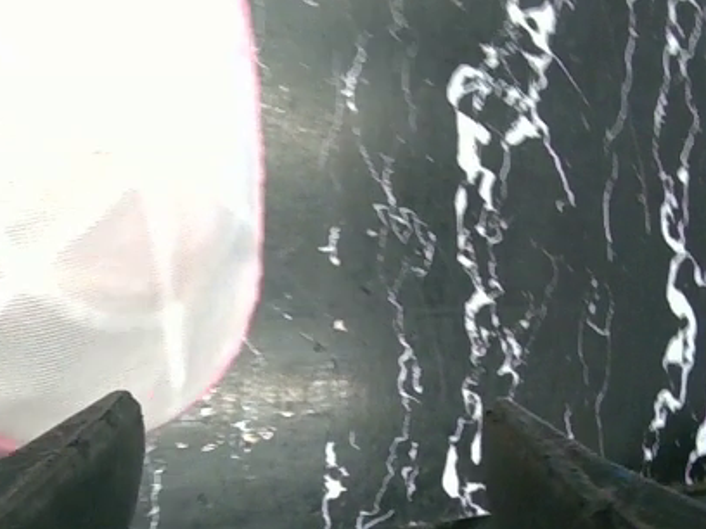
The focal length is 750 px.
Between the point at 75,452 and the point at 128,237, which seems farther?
the point at 128,237

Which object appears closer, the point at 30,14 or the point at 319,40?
the point at 30,14

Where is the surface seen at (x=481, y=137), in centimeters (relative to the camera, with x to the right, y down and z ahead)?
(6.0, -5.9, 35.7)

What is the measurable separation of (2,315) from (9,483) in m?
0.085

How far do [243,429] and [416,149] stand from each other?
0.145 m

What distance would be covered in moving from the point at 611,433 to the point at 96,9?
33.9cm

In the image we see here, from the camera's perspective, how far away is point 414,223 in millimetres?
343

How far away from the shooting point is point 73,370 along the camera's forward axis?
18.3 centimetres

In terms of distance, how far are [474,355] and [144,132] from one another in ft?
0.720

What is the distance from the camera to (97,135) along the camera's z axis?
18.1cm

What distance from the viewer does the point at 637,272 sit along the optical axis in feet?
1.337

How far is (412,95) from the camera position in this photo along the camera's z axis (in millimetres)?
340

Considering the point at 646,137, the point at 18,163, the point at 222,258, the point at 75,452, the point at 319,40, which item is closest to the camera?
the point at 75,452

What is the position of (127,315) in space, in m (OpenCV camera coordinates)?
(-0.058, 0.013, 0.190)

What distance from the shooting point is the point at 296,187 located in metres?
0.317

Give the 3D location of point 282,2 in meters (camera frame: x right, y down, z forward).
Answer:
(-0.029, -0.106, 0.310)

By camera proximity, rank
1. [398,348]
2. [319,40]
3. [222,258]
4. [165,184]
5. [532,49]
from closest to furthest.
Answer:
[165,184] → [222,258] → [319,40] → [398,348] → [532,49]

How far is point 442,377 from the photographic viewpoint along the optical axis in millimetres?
354

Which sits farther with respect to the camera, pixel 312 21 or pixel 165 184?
pixel 312 21

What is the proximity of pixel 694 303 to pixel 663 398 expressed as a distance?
0.186 feet

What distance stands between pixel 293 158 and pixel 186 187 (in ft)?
0.388

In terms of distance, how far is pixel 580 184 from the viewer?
0.386 m

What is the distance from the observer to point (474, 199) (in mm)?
358
